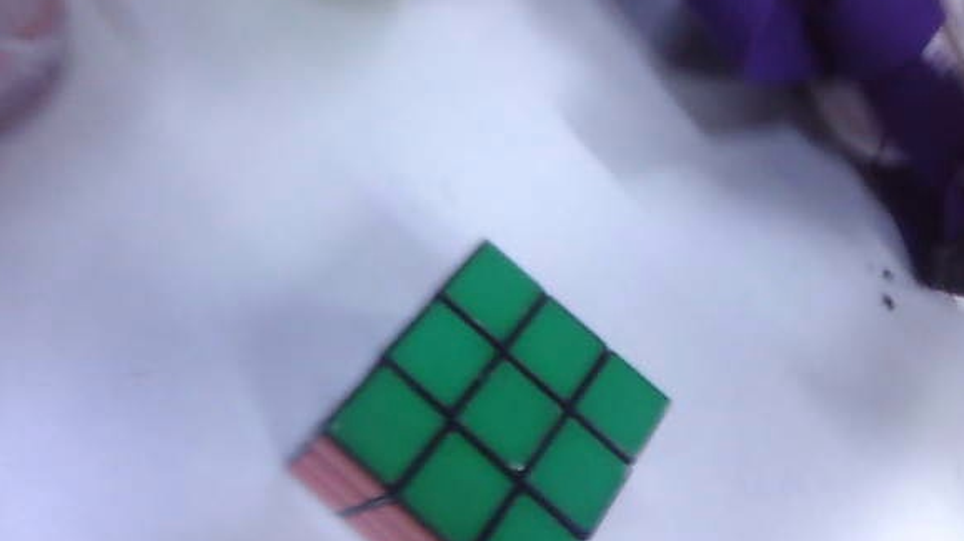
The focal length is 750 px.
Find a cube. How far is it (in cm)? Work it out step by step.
Location: (480, 453)
Endpoints: (385, 353), (593, 530)
Size in pixels = sqrt((593 - 385)**2 + (530 - 353)**2) = 273 px
Real size ~ 5.4 cm
Depth = focal length * real size / size in pixels = 750 * 5.4 / 273 = 14.8 cm
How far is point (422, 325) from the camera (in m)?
0.156
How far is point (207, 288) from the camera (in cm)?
20.0
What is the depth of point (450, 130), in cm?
24.8
